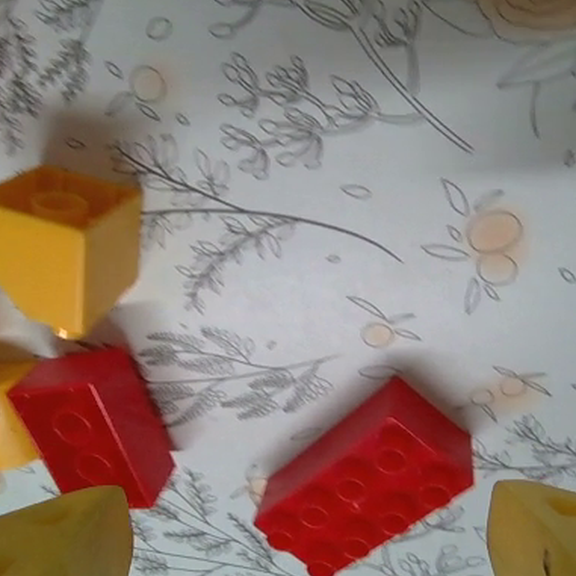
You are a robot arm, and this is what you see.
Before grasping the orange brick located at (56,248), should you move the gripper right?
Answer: no
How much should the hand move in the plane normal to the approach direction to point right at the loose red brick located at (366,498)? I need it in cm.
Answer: right: 1.7 centimeters / down: 5.2 centimeters
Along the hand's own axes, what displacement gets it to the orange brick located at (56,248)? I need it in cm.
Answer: left: 5.8 centimeters / up: 2.1 centimeters / forward: 5.9 centimeters
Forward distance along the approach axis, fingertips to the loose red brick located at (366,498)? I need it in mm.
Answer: roughly 54 millimeters
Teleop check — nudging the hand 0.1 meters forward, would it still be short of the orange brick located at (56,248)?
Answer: no
